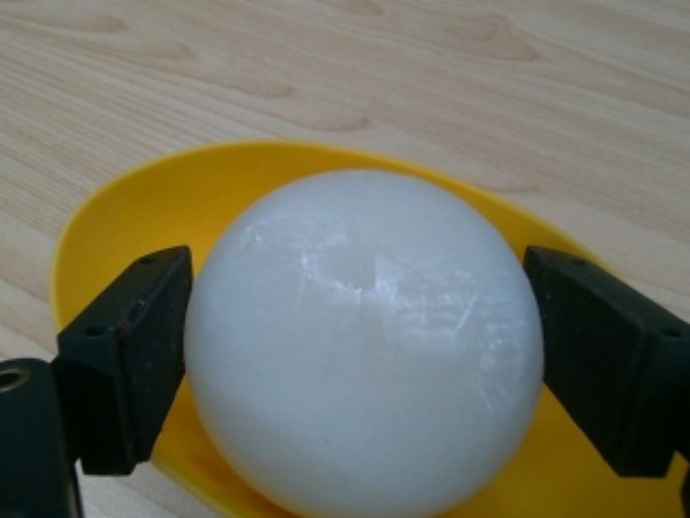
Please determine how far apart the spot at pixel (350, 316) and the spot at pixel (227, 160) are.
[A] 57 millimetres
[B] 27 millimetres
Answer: A
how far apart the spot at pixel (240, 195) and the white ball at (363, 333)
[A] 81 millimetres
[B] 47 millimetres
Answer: B
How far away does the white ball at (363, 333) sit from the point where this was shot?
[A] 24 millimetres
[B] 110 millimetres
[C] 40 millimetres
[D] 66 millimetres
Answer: D
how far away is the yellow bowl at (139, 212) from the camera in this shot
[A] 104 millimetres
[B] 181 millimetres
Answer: A
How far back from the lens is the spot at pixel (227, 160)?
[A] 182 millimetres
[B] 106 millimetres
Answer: B
